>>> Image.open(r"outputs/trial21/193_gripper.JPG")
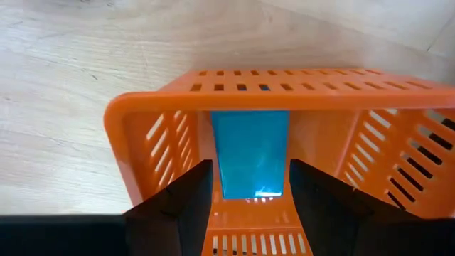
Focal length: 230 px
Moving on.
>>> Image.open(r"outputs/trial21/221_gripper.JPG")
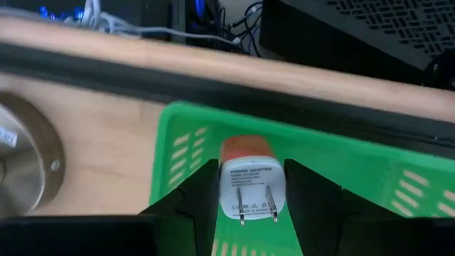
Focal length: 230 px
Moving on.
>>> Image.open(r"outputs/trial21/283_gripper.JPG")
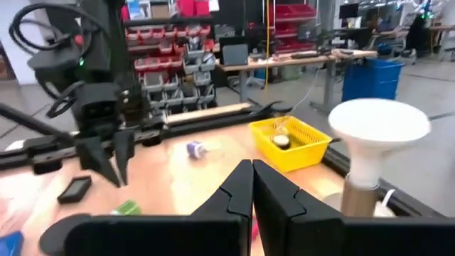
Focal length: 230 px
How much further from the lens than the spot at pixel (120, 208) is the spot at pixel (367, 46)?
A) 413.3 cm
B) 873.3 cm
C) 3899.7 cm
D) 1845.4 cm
A) 413.3 cm
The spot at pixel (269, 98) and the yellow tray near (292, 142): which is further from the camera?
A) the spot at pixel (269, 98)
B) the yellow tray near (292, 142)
A) the spot at pixel (269, 98)
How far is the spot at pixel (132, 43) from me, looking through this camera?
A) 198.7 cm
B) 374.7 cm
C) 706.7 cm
A) 198.7 cm
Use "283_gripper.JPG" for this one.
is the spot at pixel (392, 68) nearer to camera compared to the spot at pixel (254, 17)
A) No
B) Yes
B) Yes
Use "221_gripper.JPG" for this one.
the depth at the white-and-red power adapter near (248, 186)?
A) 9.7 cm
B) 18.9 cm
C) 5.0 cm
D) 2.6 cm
A) 9.7 cm
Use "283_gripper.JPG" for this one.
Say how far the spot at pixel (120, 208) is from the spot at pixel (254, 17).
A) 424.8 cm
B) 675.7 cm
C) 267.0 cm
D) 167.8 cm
A) 424.8 cm
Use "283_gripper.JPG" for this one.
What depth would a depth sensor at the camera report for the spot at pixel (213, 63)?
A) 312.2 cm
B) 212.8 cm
B) 212.8 cm
